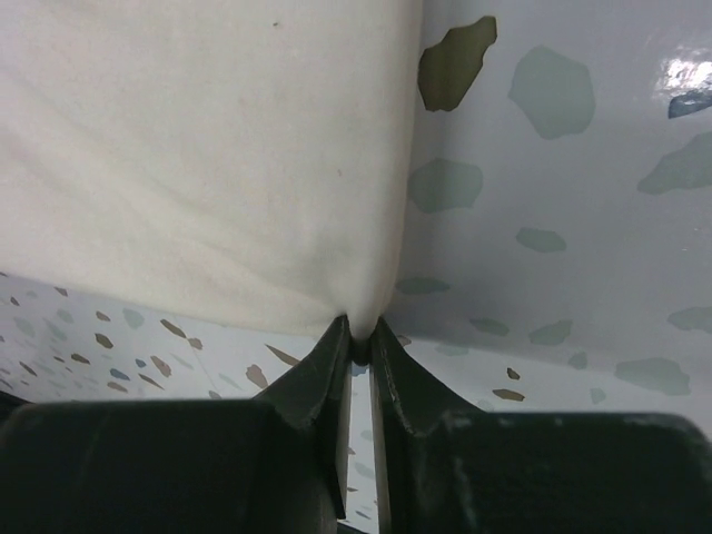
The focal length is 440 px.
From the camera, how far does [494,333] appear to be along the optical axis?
0.437 feet

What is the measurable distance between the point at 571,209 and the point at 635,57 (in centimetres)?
3.3

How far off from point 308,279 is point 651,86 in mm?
98

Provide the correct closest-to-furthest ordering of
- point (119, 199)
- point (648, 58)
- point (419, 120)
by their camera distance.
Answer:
point (648, 58) < point (419, 120) < point (119, 199)

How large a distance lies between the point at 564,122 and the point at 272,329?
11.9 cm

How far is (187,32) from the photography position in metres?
0.099

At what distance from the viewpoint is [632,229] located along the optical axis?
0.096 metres

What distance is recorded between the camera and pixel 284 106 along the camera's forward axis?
10.3cm

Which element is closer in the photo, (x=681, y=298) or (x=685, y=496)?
(x=685, y=496)

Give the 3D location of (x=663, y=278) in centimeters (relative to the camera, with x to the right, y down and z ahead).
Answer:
(7.0, 0.1, 10.1)

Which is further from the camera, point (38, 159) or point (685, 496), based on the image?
point (38, 159)

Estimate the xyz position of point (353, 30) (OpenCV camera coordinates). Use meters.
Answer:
(-0.002, -0.048, 0.085)

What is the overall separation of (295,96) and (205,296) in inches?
3.45

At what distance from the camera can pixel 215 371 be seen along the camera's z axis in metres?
0.224

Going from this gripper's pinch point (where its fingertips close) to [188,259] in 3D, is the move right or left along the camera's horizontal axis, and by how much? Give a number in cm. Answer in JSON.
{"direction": "left", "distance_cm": 5.9}

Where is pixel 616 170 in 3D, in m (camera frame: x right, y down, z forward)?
(0.051, -0.021, 0.089)

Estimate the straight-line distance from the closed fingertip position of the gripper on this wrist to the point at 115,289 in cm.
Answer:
10.0

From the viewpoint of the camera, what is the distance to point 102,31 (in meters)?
0.106

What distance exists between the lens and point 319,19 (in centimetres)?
8.6

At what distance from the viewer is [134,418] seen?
0.033 m

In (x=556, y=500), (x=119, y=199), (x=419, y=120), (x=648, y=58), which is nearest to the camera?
(x=556, y=500)

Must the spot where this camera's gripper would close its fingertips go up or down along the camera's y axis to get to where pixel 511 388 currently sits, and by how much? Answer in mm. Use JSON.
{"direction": "down", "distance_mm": 21}

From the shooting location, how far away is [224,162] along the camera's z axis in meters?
0.120

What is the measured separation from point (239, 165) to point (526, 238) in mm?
77

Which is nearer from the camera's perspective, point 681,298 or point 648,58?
point 648,58

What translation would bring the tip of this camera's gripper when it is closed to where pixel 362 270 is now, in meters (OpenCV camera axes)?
(0.001, -0.019, -0.024)
